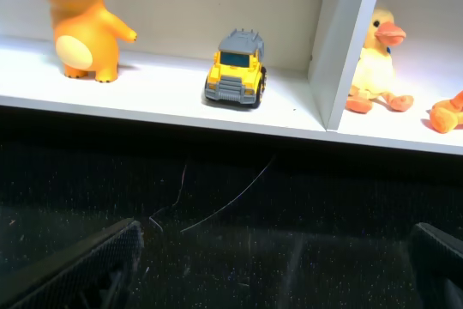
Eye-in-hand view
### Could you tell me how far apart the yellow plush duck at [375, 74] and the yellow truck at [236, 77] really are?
17.9 centimetres.

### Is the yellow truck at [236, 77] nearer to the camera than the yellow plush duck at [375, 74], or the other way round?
The yellow truck.

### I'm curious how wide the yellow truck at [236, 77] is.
6.0 centimetres.

